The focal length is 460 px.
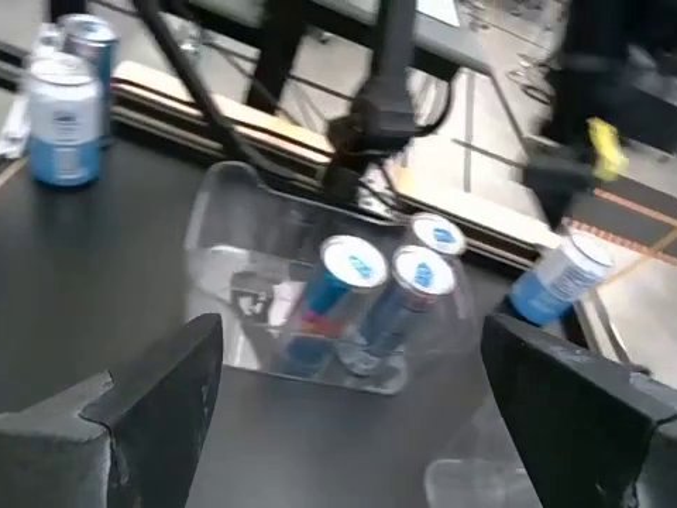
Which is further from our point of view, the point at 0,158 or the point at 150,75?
the point at 150,75

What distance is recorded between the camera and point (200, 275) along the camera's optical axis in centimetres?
46.6

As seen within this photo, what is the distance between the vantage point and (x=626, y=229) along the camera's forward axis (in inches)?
120.82

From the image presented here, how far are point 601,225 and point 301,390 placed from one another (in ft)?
10.10

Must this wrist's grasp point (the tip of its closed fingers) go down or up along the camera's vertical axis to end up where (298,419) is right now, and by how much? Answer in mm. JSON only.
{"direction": "down", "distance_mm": 127}

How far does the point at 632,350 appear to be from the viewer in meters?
2.23

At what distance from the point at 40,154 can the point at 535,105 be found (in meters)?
4.40

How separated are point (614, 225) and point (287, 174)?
10.026ft

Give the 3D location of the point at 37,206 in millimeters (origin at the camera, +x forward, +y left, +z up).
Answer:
(444, 306, 48)

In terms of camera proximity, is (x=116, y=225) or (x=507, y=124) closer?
(x=116, y=225)

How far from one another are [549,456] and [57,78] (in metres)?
0.47

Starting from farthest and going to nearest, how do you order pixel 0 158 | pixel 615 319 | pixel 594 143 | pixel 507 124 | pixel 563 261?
pixel 507 124
pixel 615 319
pixel 563 261
pixel 0 158
pixel 594 143

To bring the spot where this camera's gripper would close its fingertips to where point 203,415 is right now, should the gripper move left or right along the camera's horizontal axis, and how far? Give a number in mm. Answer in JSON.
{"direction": "left", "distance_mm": 31}

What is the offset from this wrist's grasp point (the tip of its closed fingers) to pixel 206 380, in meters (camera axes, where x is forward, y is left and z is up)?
(-0.017, 0.030, -0.007)

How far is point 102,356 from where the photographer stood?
1.213ft

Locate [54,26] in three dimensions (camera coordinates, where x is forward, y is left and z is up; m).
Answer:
(0.482, 0.313, 0.251)

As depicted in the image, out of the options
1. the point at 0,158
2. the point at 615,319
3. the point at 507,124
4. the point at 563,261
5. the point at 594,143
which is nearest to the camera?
the point at 594,143

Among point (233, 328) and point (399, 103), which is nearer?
point (233, 328)

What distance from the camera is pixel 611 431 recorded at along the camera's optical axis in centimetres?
6.9

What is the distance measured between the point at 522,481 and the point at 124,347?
1.286 feet

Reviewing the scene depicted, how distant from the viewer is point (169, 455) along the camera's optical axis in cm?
7.5

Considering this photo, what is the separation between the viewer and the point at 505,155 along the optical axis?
3.21 m

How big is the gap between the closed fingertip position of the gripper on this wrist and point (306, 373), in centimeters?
33.2

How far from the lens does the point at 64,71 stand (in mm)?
409

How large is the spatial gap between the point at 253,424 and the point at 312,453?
0.06 m

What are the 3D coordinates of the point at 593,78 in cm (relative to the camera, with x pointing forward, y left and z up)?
(35.3, -18.8, 13.1)

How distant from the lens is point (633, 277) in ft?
8.96
